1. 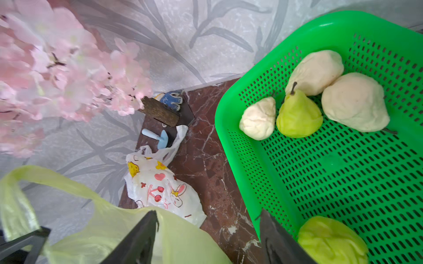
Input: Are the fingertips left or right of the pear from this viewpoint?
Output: left
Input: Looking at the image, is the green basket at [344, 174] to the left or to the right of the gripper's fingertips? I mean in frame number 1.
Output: right
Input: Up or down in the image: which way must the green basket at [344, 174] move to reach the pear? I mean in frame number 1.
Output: up
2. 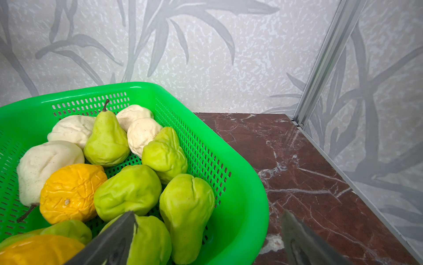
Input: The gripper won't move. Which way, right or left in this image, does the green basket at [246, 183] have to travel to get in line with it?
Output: left
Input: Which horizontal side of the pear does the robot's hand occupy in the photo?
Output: right
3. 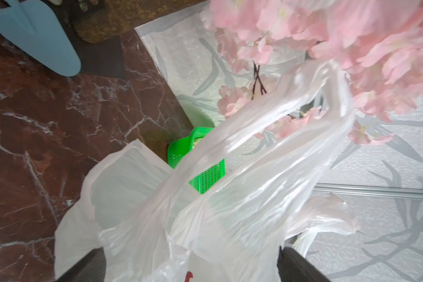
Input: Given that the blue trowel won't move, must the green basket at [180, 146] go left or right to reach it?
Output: left
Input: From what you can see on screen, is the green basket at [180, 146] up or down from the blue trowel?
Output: down
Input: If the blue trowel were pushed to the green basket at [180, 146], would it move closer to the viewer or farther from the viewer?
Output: farther
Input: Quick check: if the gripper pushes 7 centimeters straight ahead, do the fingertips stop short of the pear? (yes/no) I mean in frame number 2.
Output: no
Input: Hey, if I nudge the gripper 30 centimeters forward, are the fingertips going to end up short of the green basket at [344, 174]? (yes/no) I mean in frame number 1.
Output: no
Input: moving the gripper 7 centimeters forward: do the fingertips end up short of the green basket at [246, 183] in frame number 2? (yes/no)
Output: no
